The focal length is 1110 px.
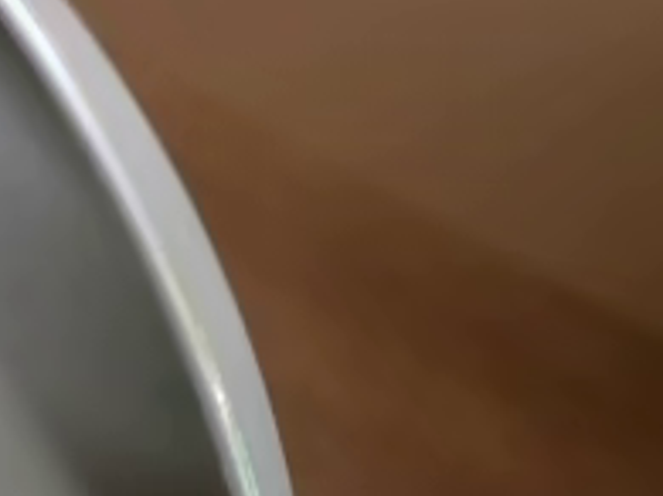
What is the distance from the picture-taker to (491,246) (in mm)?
751

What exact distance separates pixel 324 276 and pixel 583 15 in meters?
0.206

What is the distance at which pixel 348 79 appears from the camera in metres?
0.629

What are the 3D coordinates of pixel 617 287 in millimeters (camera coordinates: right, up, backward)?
(204, -27, -799)

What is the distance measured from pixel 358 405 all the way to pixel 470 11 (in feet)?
0.732

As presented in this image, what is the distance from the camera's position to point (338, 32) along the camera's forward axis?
1.981 ft

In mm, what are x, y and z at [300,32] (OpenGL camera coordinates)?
(-17, 118, -601)

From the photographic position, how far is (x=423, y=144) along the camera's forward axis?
67.6 centimetres

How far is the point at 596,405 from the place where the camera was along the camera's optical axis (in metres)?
0.736

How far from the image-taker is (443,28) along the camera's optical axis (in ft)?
2.012

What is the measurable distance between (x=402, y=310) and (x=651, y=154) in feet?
0.641

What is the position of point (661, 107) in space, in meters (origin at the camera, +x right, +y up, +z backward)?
(0.200, 0.086, -0.676)

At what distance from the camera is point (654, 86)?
2.176 ft

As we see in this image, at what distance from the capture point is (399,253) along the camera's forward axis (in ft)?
2.263

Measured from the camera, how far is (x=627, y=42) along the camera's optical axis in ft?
2.087
